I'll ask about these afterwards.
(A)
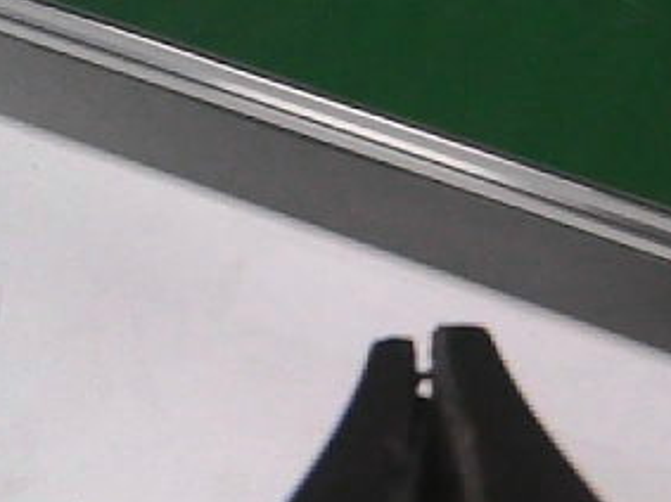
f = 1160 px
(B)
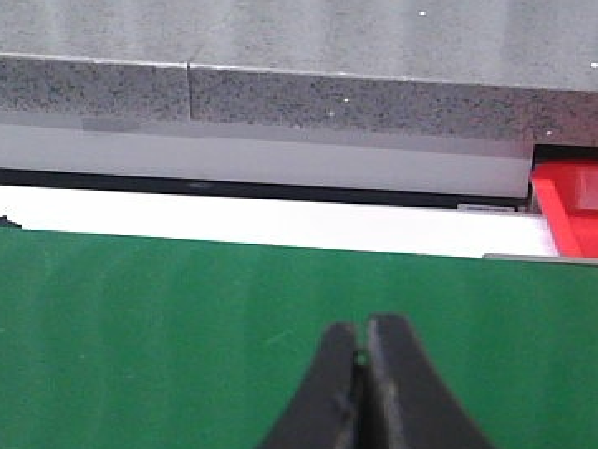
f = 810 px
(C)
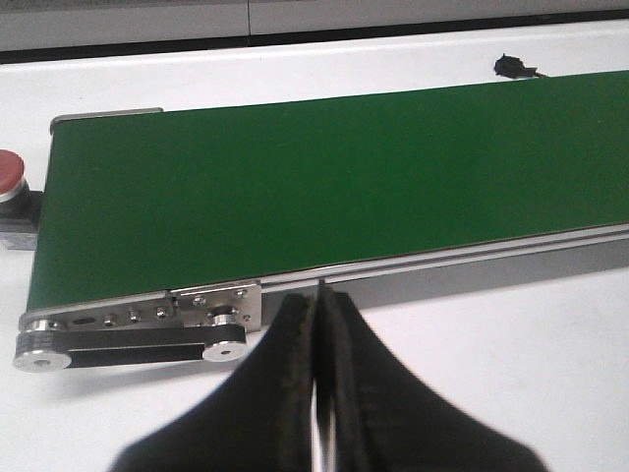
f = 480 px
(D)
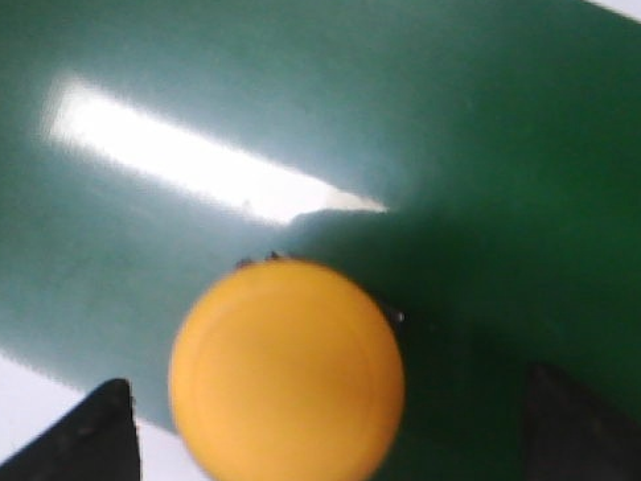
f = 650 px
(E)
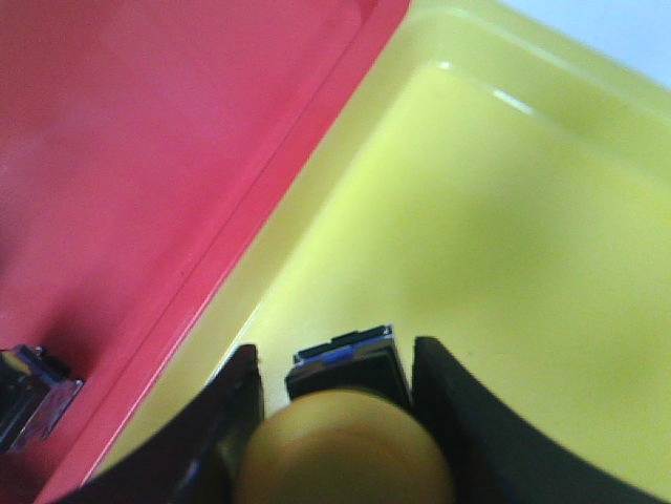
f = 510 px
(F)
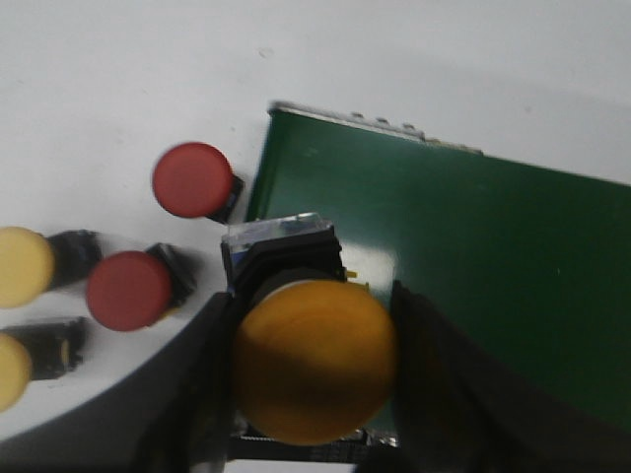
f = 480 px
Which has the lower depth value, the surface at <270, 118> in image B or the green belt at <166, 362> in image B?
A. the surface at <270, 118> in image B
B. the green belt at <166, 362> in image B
B
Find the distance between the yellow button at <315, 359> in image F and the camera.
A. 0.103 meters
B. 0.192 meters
A
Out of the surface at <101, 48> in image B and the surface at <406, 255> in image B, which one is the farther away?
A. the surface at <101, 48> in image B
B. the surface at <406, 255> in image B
A
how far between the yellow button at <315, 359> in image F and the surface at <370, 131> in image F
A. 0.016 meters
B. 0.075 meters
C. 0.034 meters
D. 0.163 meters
D
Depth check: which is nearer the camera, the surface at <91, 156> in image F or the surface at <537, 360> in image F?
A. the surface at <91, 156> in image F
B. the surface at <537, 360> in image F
B
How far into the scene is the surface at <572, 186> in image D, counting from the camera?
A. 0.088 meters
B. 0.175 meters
B
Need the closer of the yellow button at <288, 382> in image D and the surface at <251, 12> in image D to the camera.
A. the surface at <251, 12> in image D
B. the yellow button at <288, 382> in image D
B
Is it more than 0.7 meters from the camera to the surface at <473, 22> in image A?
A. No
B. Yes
A
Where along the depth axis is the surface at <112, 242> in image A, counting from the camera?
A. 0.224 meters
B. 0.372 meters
B
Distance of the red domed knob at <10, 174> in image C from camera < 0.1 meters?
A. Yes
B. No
B
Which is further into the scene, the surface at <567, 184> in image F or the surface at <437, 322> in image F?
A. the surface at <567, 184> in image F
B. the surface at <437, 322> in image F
A
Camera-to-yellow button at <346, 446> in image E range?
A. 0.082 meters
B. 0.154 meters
A
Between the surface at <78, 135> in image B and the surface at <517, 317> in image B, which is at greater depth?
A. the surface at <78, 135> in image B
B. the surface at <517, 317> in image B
A
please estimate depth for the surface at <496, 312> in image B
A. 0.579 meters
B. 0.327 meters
B
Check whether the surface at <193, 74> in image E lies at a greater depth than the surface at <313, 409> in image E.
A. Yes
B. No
A
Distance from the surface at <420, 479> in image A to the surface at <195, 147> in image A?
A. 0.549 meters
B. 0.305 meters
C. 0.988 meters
B
